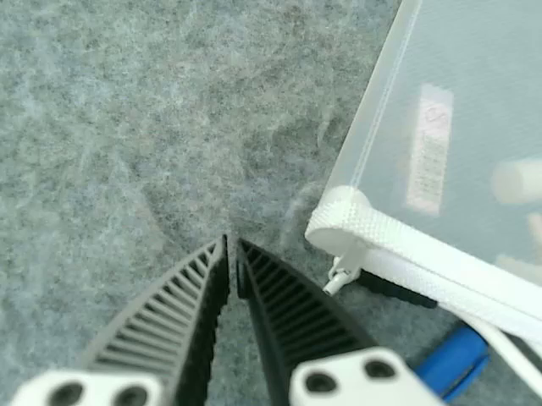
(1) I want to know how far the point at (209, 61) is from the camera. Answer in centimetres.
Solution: 16.9 centimetres
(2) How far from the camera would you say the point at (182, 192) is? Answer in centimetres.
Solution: 15.3 centimetres
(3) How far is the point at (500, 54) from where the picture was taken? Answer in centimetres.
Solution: 18.9 centimetres
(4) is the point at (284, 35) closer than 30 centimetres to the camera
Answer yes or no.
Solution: Yes
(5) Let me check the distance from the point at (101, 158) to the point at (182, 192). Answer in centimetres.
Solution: 3.5 centimetres
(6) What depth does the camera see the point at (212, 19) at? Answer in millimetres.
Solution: 174 millimetres
